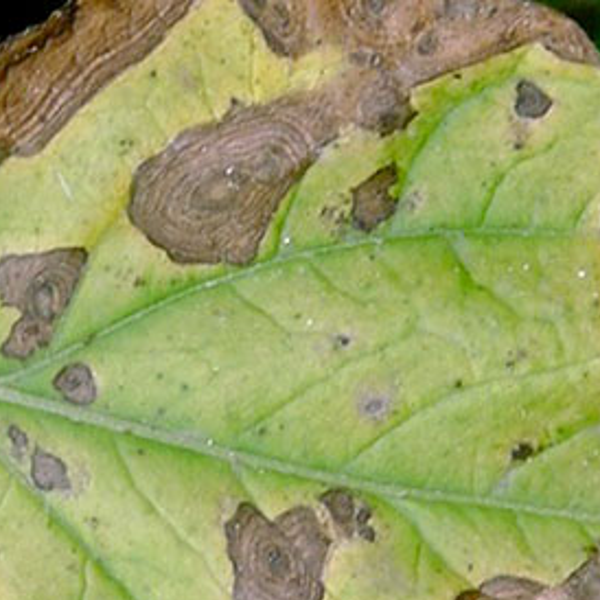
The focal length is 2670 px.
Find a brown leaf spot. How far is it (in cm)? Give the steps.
Location: (228, 180)
Opposite edges: (147, 237), (329, 104)
Size in the image = √((329 − 147)² + (237 − 104)²) = 225 px
True size ≈ 1.5 cm
Depth = focal length × true size ÷ size in the image = 2670 × 1.5 ÷ 225 = 17.8 cm
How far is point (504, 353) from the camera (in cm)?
17.4
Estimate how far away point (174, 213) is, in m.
0.176
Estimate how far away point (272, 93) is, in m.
0.174
